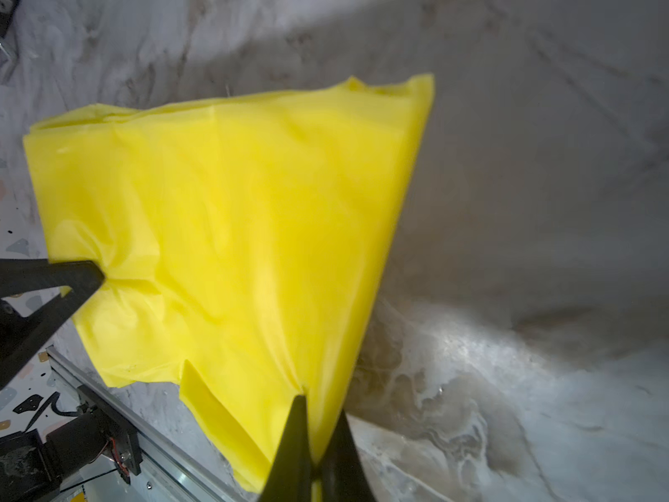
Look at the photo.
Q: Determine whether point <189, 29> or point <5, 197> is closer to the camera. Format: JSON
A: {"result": "point <189, 29>"}
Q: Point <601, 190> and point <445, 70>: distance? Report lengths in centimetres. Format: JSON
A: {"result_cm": 6.5}
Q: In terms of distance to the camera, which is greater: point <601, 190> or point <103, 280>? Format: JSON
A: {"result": "point <103, 280>"}
